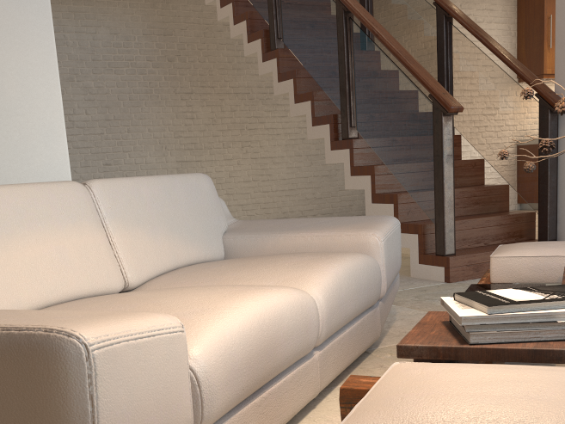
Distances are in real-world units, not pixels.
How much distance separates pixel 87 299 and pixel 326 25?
3.93 meters

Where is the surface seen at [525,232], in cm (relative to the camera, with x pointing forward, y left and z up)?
(520, -169, -14)

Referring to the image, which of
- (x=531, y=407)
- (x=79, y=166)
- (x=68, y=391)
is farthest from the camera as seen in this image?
(x=79, y=166)

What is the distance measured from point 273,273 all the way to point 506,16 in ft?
27.9

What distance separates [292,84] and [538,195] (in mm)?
2108

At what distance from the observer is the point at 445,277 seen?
4.60m

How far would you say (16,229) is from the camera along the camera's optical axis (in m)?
2.14

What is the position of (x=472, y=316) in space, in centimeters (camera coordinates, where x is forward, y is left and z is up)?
(148, -38, -21)

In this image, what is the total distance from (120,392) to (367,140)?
4.20 meters

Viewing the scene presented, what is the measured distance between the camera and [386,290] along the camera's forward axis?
3.03 meters

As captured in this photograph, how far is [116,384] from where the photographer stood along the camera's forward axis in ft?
4.17

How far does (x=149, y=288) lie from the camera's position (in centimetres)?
254

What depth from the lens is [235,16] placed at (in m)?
6.87

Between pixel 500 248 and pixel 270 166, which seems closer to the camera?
pixel 500 248

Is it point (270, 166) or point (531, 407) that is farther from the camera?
point (270, 166)

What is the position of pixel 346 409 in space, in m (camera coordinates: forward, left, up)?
(1.80, -0.16, -0.49)

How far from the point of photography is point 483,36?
549 centimetres

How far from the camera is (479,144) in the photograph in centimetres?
561

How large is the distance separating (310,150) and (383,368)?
25.7 feet

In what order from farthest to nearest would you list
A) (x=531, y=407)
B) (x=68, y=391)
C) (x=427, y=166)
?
(x=427, y=166) > (x=68, y=391) > (x=531, y=407)

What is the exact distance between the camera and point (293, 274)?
2395mm

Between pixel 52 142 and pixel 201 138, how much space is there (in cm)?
661

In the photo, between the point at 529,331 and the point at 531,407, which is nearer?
the point at 531,407
